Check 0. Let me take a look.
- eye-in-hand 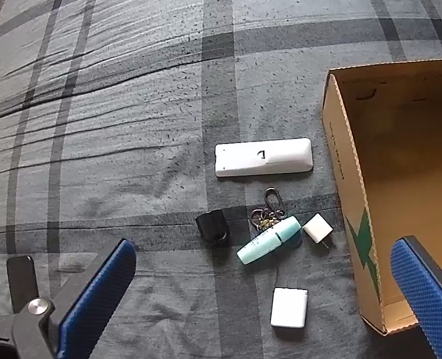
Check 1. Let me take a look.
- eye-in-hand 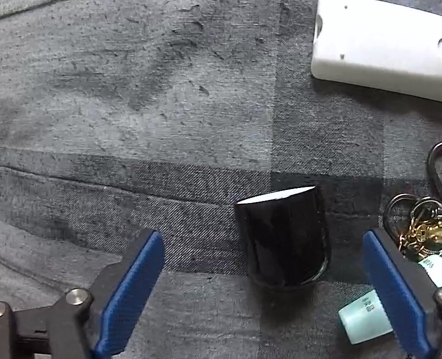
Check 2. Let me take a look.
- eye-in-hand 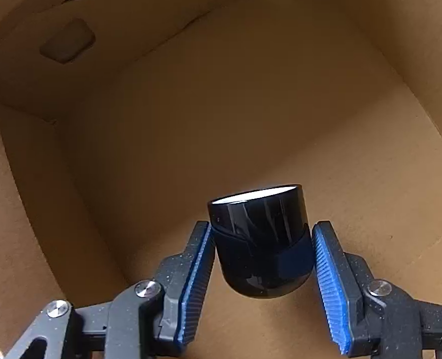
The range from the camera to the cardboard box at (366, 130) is 160 mm.
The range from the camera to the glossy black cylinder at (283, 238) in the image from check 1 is 118 mm.
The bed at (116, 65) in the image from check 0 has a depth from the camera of 530 mm.
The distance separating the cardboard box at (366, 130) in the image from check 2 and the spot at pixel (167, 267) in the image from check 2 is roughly 132 mm.
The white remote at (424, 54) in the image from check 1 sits 111 mm from the camera.
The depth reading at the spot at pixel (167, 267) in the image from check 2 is 93 mm.
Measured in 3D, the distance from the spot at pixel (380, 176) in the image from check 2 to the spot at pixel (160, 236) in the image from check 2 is 132 mm.
